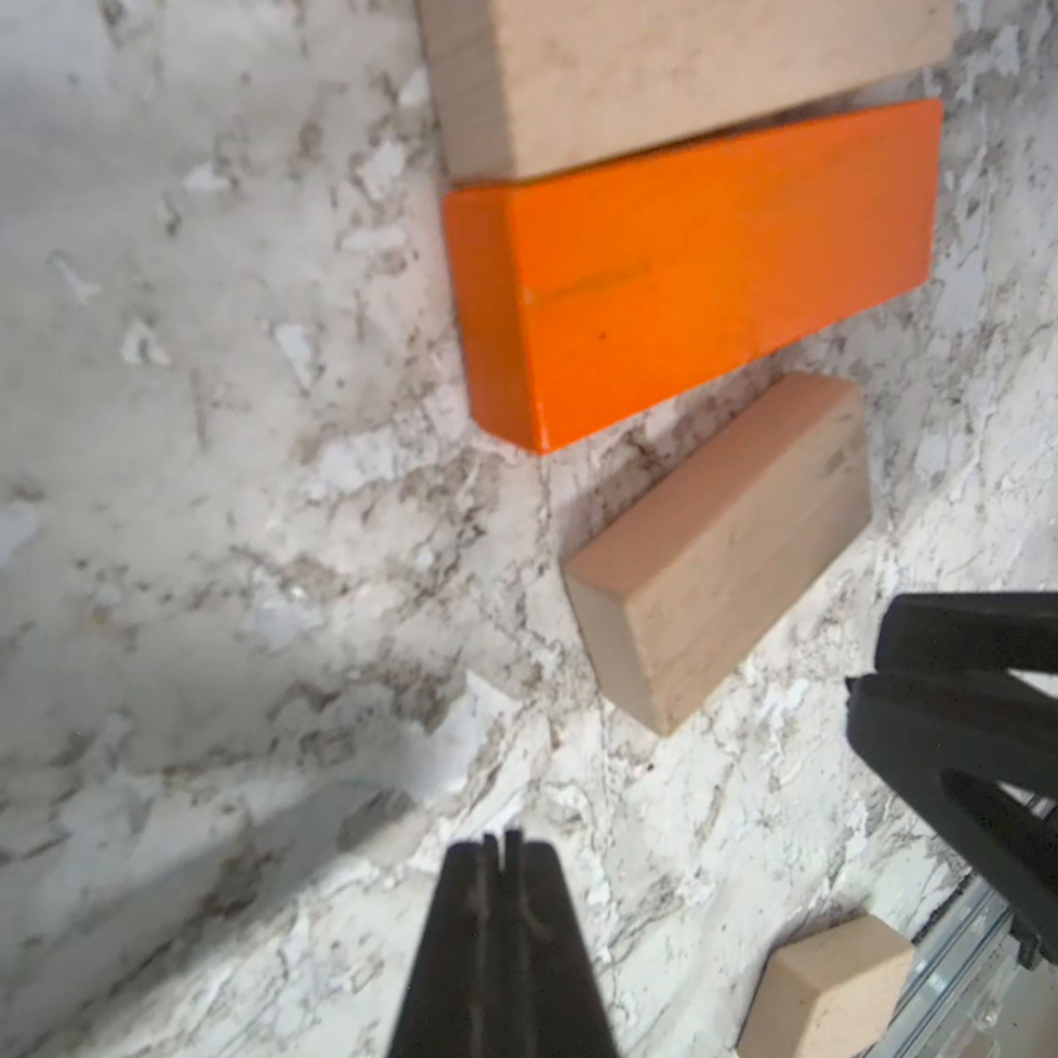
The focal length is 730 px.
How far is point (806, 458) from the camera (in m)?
0.119
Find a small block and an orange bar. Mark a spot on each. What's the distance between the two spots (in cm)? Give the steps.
Small block: at (702, 566), depth ≈ 10.9 cm
Orange bar: at (651, 268), depth ≈ 8.9 cm
Gap across the image ≈ 3.9 cm
Depth gap = 10.9 - 8.9 = 2.0 cm
Total distance = sqrt(gap across the image^2 + depth gap^2) = sqrt(3.9^2 + 2.0^2) = 4.4 cm
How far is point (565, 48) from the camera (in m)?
0.075
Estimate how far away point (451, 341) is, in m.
0.091
